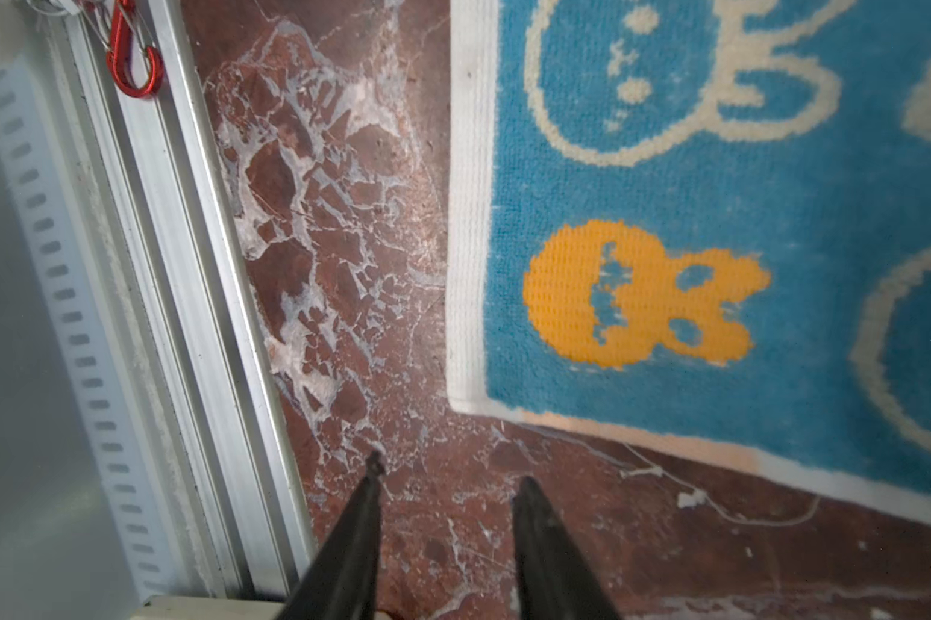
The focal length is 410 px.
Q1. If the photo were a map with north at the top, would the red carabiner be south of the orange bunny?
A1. No.

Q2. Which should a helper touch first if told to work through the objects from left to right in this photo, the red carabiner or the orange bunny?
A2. The red carabiner.

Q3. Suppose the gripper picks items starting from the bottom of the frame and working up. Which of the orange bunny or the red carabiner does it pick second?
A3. The red carabiner.

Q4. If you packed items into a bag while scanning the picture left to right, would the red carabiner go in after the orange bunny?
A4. No.

